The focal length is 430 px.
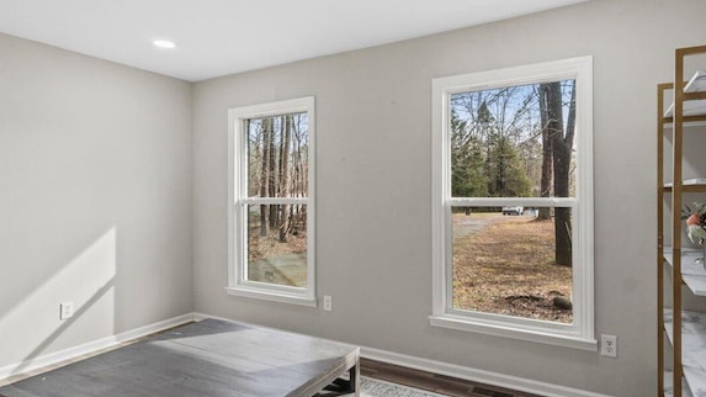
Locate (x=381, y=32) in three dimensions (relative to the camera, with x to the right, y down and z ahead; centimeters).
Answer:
(20, -115, 296)

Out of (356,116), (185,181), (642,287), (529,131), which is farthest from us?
(185,181)

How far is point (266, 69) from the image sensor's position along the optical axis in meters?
3.81

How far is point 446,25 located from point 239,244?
264 cm

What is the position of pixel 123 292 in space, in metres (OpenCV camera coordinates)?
(-1.98, 0.82, 3.76)

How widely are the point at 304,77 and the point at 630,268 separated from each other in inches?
107

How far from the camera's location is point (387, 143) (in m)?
3.15

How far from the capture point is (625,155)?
7.69 ft

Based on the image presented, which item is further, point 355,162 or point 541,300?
point 355,162

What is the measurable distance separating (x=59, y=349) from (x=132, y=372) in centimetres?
196

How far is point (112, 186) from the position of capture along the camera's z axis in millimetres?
3686

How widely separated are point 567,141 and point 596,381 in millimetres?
1431

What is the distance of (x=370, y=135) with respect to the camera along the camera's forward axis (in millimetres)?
3228

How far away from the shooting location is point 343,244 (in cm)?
336

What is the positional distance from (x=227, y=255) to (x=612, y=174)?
10.6 feet

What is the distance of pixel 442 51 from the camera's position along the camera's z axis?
2.94 metres

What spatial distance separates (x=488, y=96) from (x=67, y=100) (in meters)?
3.16

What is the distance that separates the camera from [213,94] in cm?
419

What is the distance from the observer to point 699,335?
1876 millimetres

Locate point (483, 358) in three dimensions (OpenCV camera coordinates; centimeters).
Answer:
(86, 105, 276)

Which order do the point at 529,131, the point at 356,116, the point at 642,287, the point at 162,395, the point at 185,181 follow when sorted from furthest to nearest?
1. the point at 185,181
2. the point at 356,116
3. the point at 529,131
4. the point at 642,287
5. the point at 162,395

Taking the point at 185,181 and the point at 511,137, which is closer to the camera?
the point at 511,137

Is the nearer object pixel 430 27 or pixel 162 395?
pixel 162 395
